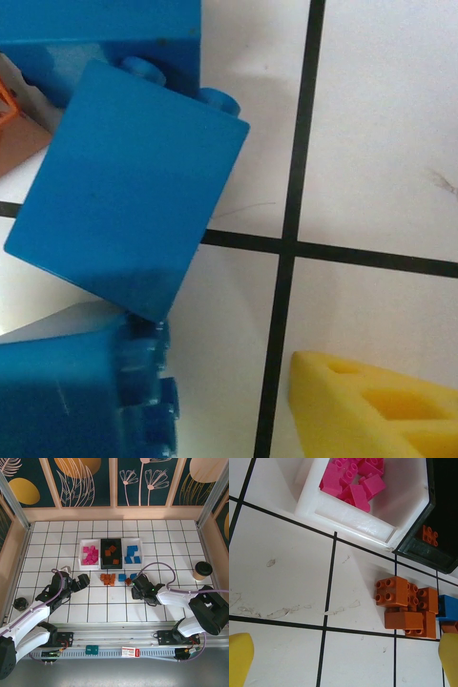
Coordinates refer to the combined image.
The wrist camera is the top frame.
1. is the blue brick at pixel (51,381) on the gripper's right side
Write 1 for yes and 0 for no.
0
